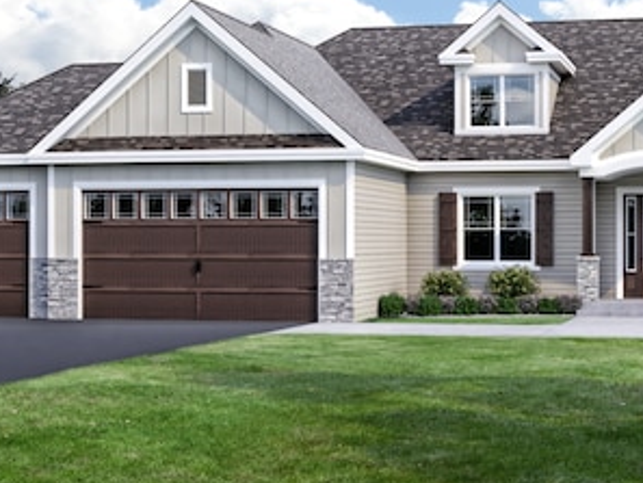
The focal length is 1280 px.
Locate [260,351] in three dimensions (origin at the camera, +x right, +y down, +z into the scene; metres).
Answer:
(-0.80, 1.47, 17.20)

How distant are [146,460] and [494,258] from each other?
1765 centimetres

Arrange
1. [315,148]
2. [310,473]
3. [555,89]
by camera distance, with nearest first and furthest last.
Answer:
[310,473] < [315,148] < [555,89]

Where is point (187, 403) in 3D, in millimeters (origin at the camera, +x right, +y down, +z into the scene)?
(-1223, 1489, 11893)

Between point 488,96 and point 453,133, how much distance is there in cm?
108

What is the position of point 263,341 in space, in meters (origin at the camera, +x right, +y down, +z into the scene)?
(-0.86, 1.48, 19.12)

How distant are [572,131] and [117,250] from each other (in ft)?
31.6

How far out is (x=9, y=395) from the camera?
12750 millimetres

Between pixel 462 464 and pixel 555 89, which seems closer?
pixel 462 464

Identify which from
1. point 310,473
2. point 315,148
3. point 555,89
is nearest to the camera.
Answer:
point 310,473

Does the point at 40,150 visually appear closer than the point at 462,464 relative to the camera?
No

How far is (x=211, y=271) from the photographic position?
80.0 ft

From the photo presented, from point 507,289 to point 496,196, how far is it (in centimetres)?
203

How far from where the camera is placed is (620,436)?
9919 mm

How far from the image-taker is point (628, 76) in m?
28.4

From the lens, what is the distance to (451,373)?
1407 centimetres

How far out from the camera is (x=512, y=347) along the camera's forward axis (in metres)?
17.4

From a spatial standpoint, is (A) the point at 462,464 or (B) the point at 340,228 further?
(B) the point at 340,228

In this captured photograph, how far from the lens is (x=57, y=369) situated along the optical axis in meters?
15.4

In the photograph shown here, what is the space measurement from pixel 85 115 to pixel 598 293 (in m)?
10.7

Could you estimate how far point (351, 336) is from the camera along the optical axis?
20.1 m

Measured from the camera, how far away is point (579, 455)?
9.18m

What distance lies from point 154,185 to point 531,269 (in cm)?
770
